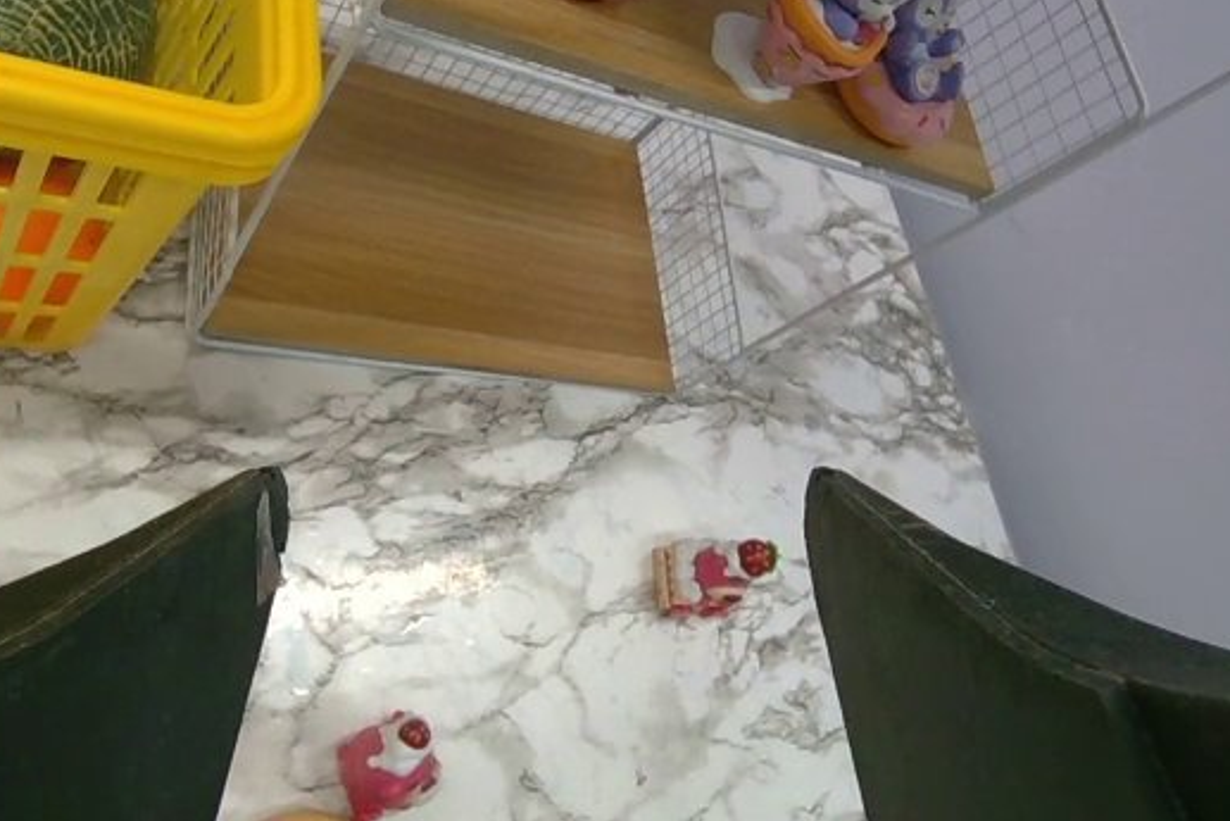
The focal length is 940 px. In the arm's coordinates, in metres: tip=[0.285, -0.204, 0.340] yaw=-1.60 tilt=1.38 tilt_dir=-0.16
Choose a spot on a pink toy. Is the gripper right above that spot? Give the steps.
Pink toy: at (388, 765)
Where the gripper would land: (154, 713)
Offset right in the picture ≈ 0.086 m
Offset up in the picture ≈ -0.021 m
Picture right, in the arm's axes = (cos(yaw), sin(yaw)) = (cos(-1.60), sin(-1.60)) = (-0.029, -1.000)
Picture up, in the arm's axes = (-sin(yaw), cos(yaw)) = (1.000, -0.029)
Move = offset right × picture right + offset up × picture up = 0.086 × (-0.029, -1.000) + (-0.021) × (1.000, -0.029) = (-0.023, -0.085) m
Goal = tip + move = (0.285, -0.204) + (-0.023, -0.085) = (0.262, -0.289) m
Length of the move = √((-0.023)² + (-0.085)²) = 0.088 m
Lined up (within 0.02 m)? 0.088 ≥ 0.02, so no
